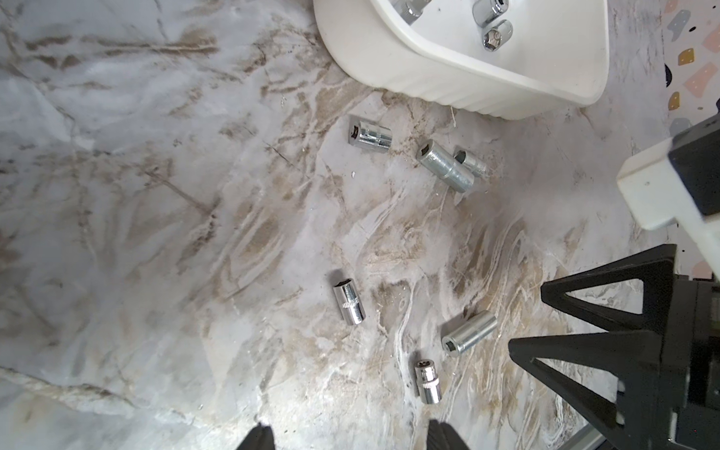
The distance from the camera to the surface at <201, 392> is 15.8 cm.
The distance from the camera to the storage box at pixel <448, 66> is 18.4 cm.
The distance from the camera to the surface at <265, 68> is 19.3 cm.
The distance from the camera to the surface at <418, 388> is 22.4 cm.
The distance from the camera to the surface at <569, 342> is 17.5 cm.
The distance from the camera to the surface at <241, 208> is 17.8 cm.
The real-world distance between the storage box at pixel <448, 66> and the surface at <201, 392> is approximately 20.3 cm.
